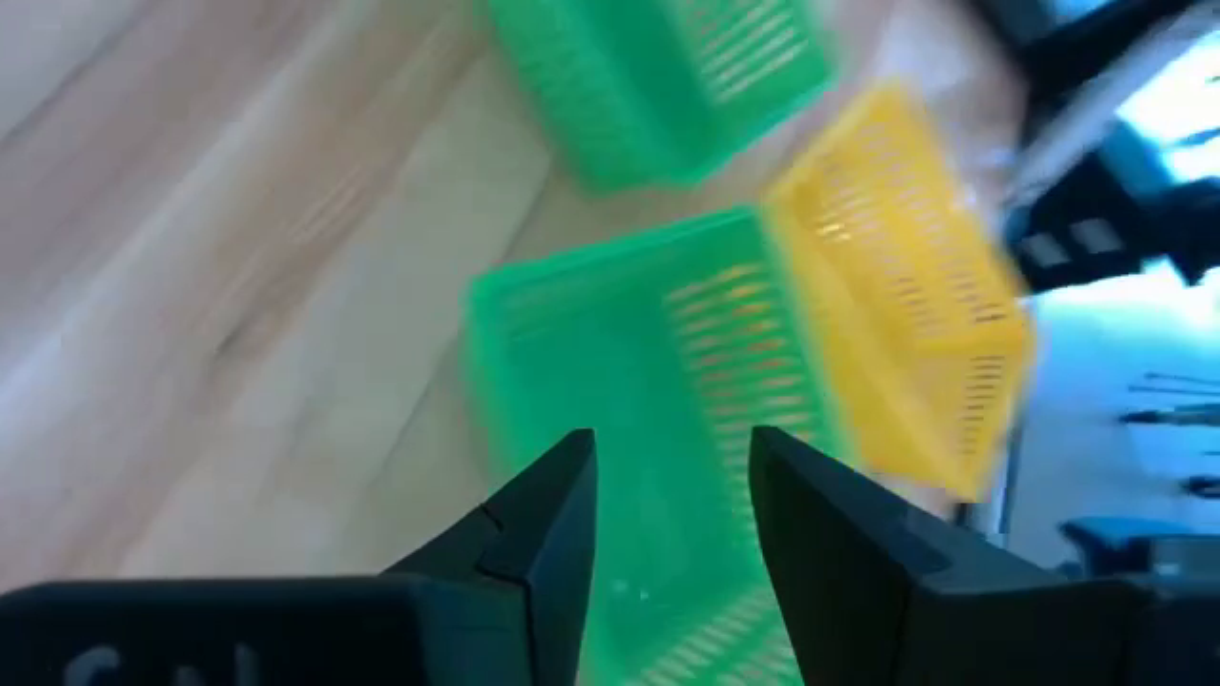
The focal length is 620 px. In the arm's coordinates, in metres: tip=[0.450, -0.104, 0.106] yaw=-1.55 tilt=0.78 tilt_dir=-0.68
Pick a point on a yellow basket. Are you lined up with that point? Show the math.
Yellow basket: at (917, 322)
Where the gripper would land if lowered vertically: (465, 471)
Offset right in the image ≈ 0.236 m
Offset up in the image ≈ 0.079 m
Image right, in the arm's axes = (cos(yaw), sin(yaw)) = (cos(-1.55), sin(-1.55)) = (0.021, -1.000)
Image up, in the arm's axes = (-sin(yaw), cos(yaw)) = (1.000, 0.021)
Move = offset right × image right + offset up × image up = 0.236 × (0.021, -1.000) + 0.079 × (1.000, 0.021) = (0.084, -0.234) m
Target = tip + move = (0.450, -0.104) + (0.084, -0.234) = (0.534, -0.338) m
Length of the move = √(0.084² + (-0.234)²) = 0.249 m
Lined up (within 0.02 m)? 0.249 ≥ 0.02, so no
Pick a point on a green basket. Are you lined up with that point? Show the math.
Green basket: at (662, 79)
Where the gripper would land if lowered vertically: (465, 471)
Offset right in the image ≈ 0.074 m
Offset up in the image ≈ 0.166 m
Image right, in the arm's axes = (cos(yaw), sin(yaw)) = (cos(-1.55), sin(-1.55)) = (0.021, -1.000)
Image up, in the arm's axes = (-sin(yaw), cos(yaw)) = (1.000, 0.021)
Move = offset right × image right + offset up × image up = 0.074 × (0.021, -1.000) + 0.166 × (1.000, 0.021) = (0.168, -0.071) m
Target = tip + move = (0.450, -0.104) + (0.168, -0.071) = (0.618, -0.175) m
Length of the move = √(0.168² + (-0.071)²) = 0.182 m
Lined up (within 0.02 m)? 0.182 ≥ 0.02, so no
